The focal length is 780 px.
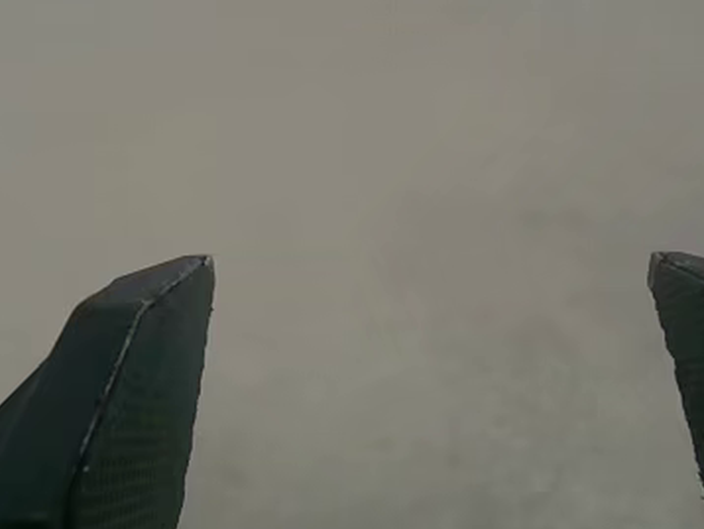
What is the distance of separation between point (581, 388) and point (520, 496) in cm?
4.0

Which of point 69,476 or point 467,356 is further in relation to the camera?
point 467,356

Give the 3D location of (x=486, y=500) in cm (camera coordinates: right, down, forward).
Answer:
(3.2, 5.7, 19.1)

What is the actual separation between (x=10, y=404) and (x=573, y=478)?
0.523 ft

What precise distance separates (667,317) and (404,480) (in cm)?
10.7

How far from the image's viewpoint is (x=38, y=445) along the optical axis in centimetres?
6.3

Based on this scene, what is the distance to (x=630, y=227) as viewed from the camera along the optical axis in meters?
0.273

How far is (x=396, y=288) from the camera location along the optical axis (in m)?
0.247

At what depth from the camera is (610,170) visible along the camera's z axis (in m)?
0.300

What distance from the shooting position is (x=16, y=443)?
6.4 cm

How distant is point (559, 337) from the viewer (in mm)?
232

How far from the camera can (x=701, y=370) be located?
0.302ft

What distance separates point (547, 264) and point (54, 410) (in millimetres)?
211

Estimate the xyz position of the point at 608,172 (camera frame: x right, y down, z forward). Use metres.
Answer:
(0.099, -0.036, 0.299)

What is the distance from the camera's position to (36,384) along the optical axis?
0.225 feet

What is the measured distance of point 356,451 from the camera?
199 mm

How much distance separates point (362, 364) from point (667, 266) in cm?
13.1

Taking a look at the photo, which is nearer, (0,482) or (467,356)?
(0,482)

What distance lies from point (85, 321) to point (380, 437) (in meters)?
0.138

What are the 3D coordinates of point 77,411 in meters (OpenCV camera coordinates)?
(-0.023, 0.012, 0.066)

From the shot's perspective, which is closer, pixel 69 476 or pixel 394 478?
pixel 69 476
